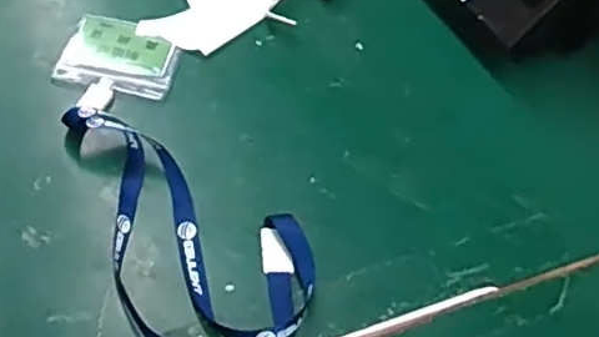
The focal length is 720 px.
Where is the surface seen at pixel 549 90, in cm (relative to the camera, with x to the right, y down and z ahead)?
(20.9, -6.8, 63.0)

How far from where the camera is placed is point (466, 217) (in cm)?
54.8

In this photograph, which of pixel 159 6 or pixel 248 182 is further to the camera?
pixel 159 6

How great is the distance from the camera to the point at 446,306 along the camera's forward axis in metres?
0.502

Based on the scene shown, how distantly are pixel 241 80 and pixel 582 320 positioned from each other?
30.3cm

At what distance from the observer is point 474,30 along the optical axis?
2.197 ft

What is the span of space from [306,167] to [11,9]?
0.962 feet

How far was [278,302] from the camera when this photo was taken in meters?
0.483

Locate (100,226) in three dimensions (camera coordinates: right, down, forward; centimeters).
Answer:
(-14.0, 4.1, 49.6)

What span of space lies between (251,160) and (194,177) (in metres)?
0.047

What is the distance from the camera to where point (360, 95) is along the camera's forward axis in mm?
607

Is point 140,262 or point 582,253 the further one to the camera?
point 582,253

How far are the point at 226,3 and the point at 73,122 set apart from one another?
0.202 metres

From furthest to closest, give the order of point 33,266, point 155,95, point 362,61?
point 362,61, point 155,95, point 33,266

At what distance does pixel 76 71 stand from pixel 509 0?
0.364 meters

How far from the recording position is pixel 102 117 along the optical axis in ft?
1.691

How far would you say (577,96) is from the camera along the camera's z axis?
632 mm

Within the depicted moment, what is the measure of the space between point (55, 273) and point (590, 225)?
386 mm

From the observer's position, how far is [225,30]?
2.047 feet

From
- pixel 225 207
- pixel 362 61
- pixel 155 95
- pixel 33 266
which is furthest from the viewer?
pixel 362 61

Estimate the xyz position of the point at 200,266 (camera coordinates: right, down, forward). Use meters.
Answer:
(-0.068, 0.066, 0.490)

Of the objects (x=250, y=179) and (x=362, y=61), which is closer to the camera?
(x=250, y=179)

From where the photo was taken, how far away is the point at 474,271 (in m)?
0.521
